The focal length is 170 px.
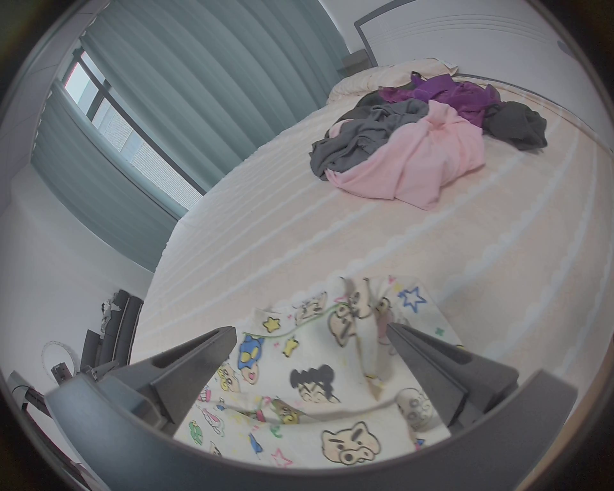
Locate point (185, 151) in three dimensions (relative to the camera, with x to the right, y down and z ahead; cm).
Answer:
(-107.9, -84.6, 114.5)

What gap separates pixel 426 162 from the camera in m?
0.169

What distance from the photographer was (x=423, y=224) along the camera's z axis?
18.1 centimetres

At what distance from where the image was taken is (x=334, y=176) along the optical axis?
288 millimetres

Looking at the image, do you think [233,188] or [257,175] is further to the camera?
[233,188]

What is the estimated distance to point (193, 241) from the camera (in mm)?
622

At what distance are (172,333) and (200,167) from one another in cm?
149.6

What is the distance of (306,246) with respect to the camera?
262 mm

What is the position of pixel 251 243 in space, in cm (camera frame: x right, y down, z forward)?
(-11.9, -0.4, 35.1)

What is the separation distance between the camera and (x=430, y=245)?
164 millimetres

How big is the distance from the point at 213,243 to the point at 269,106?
51.29 inches

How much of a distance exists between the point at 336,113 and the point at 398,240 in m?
0.708

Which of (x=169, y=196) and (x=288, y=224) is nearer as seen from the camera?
(x=288, y=224)

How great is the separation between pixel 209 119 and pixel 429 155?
1594 millimetres

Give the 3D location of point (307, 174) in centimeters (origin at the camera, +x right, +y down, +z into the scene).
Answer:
(0.4, -17.9, 39.7)

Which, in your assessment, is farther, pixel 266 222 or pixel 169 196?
pixel 169 196

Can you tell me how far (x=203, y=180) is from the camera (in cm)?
137.5

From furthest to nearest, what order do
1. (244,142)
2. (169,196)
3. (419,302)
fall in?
1. (169,196)
2. (244,142)
3. (419,302)

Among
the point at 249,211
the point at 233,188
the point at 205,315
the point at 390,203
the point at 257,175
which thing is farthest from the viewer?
the point at 233,188

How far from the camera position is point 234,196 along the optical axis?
2.072ft

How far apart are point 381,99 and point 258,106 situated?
1.274 m

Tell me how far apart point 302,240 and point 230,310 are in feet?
0.595

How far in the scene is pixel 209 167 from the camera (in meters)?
1.319
